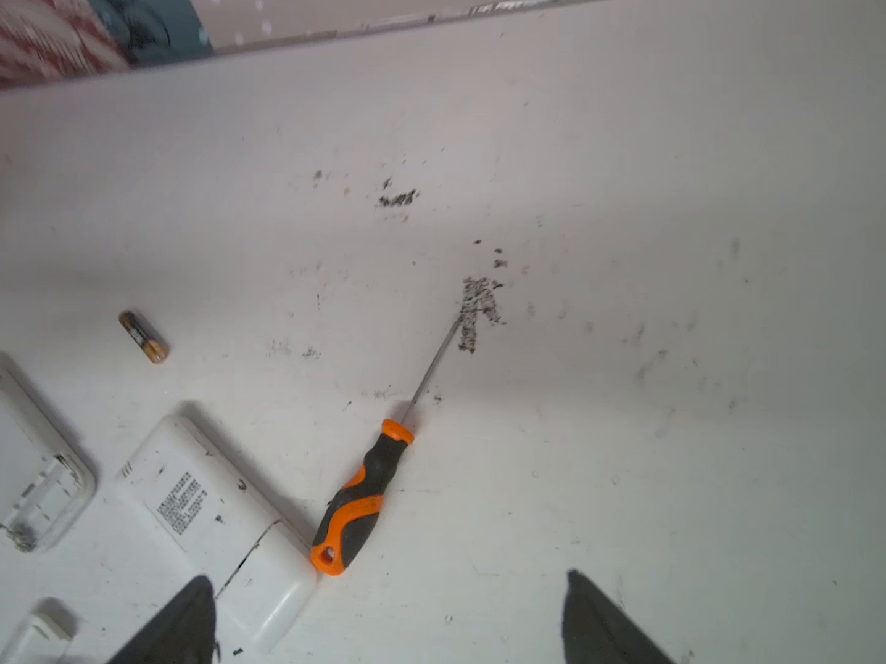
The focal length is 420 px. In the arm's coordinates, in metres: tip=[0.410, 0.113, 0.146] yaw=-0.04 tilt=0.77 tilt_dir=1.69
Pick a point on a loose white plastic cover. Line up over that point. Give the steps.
Loose white plastic cover: pixel (24, 648)
Where the gripper would land: (424, 536)
Error right in the picture ≈ -0.236 m
Error up in the picture ≈ -0.060 m
Picture right, in the arm's axes = (cos(yaw), sin(yaw)) = (cos(-0.04), sin(-0.04)) = (0.999, -0.040)
Picture up, in the arm's axes = (-sin(yaw), cos(yaw)) = (0.040, 0.999)
Move = error right × picture right + error up × picture up = -0.236 × (0.999, -0.040) + (-0.060) × (0.040, 0.999) = (-0.238, -0.051) m
Target = tip + move = (0.410, 0.113) + (-0.238, -0.051) = (0.172, 0.062) m
Length of the move = √((-0.238)² + (-0.051)²) = 0.243 m
Already lined up (within 0.02 m)? 0.243 ≥ 0.02, so no
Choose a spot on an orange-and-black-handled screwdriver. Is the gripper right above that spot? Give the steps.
Orange-and-black-handled screwdriver: pixel (358, 501)
Where the gripper would land: (424, 536)
Error right in the picture ≈ -0.033 m
Error up in the picture ≈ 0.017 m
Picture right, in the arm's axes = (cos(yaw), sin(yaw)) = (cos(-0.04), sin(-0.04)) = (0.999, -0.040)
Picture up, in the arm's axes = (-sin(yaw), cos(yaw)) = (0.040, 0.999)
Move = error right × picture right + error up × picture up = -0.033 × (0.999, -0.040) + 0.017 × (0.040, 0.999) = (-0.032, 0.018) m
Target = tip + move = (0.410, 0.113) + (-0.032, 0.018) = (0.378, 0.131) m
Length of the move = √((-0.032)² + 0.018²) = 0.037 m
Lined up (within 0.02 m)? 0.037 ≥ 0.02, so no
